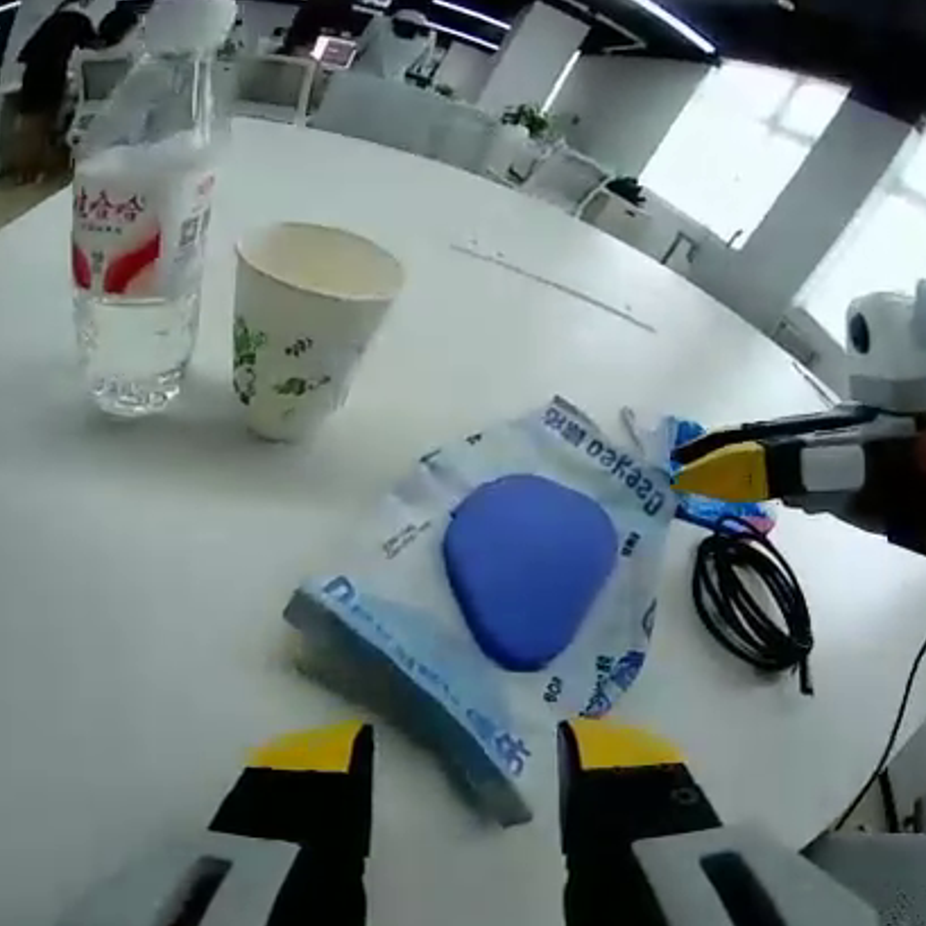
(1) Reading the picture upward from its lower edge, which comes last, the paper cup @ column 309, row 329 or the blue lid @ column 530, row 544?
Solution: the paper cup
(2) If the paper cup @ column 309, row 329 is towed to the right on screen, is it being pulled toward the blue lid @ column 530, row 544?
Solution: yes
(3) Project the centers of the blue lid @ column 530, row 544 and the paper cup @ column 309, row 329 onto the image's horizontal axis. Which end of the resulting interval, right or left, comes from the paper cup @ column 309, row 329?
Solution: left
